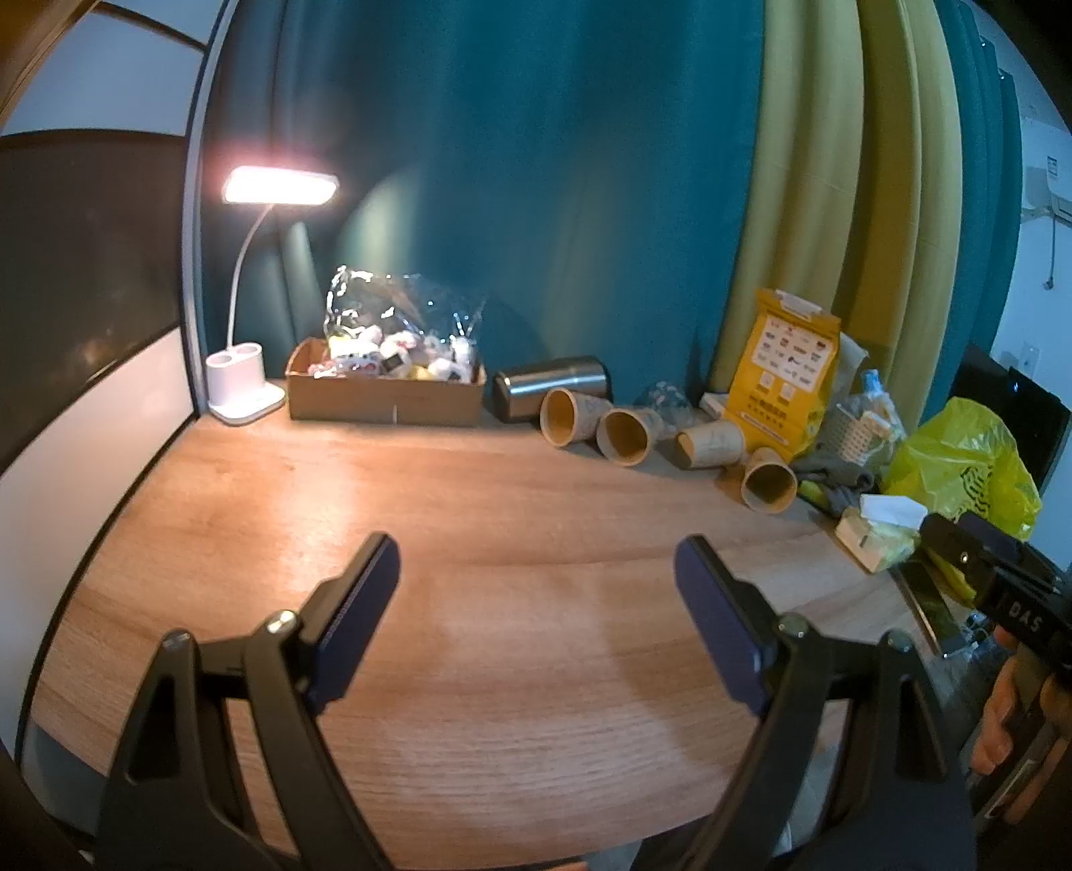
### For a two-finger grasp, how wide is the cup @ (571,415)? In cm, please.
7.9cm or so.

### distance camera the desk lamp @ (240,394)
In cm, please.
44.0cm or so.

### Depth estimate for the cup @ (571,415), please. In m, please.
About 0.530m.

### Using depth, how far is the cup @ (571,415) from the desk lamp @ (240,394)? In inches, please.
Estimated: 17.6in.

